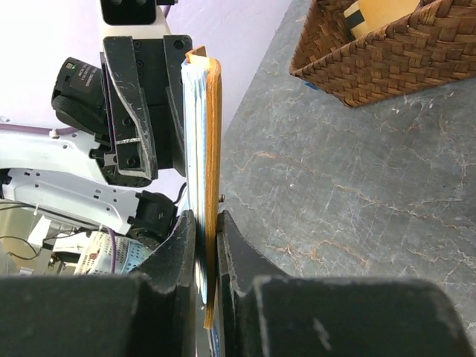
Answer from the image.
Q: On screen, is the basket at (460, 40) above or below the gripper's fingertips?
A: Above.
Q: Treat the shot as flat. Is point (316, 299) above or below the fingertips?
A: Below.
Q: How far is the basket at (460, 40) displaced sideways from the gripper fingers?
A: 6.0 inches right.
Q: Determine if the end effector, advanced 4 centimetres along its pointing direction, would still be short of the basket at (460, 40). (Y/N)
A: Y.
